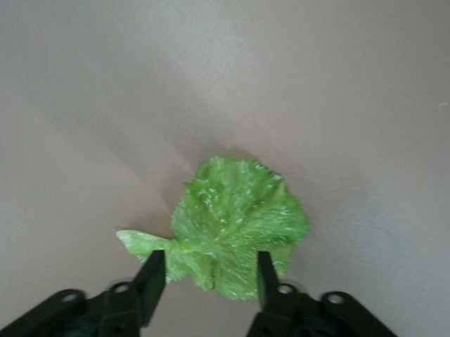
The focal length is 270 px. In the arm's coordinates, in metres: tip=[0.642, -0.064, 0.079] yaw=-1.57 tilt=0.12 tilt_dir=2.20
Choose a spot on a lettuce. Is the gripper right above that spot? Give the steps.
Lettuce: pixel (238, 210)
Going straight down, the gripper lands at: (223, 228)
Error right in the picture ≈ 0.012 m
Error up in the picture ≈ 0.016 m
Picture right, in the arm's axes = (cos(yaw), sin(yaw)) = (cos(-1.57), sin(-1.57)) = (0.001, -1.000)
Picture up, in the arm's axes = (-sin(yaw), cos(yaw)) = (1.000, 0.001)
Move = error right * picture right + error up * picture up = 0.012 * (0.001, -1.000) + 0.016 * (1.000, 0.001) = (0.016, -0.012) m
Target = tip + move = (0.642, -0.064) + (0.016, -0.012) = (0.658, -0.076) m
Distance to move = sqrt(0.016^2 + (-0.012)^2) = 0.02000 m
Lined up (within 0.02 m)? 0.02000 >= 0.02, so no
